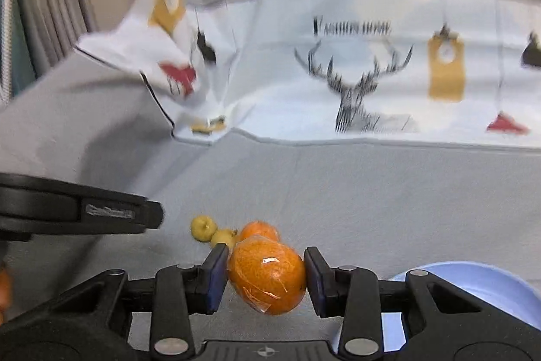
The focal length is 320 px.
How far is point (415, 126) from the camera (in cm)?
42.9
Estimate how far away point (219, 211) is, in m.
0.36
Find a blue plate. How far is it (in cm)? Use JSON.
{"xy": [497, 286], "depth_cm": 20.7}
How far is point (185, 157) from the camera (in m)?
0.45
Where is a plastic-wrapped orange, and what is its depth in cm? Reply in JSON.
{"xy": [266, 272], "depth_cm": 12.2}
